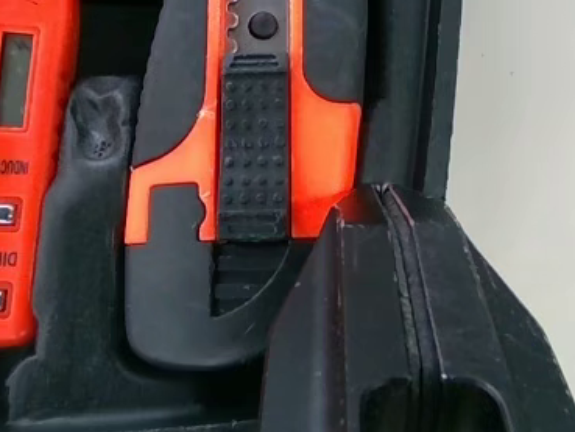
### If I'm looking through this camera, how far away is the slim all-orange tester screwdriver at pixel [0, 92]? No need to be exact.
4 inches

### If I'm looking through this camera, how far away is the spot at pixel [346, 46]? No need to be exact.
4 inches

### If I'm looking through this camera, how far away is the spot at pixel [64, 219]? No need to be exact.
4 inches

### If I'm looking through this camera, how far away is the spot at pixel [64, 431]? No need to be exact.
4 inches

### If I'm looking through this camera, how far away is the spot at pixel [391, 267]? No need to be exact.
3 inches

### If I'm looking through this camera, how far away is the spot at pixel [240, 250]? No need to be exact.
4 inches

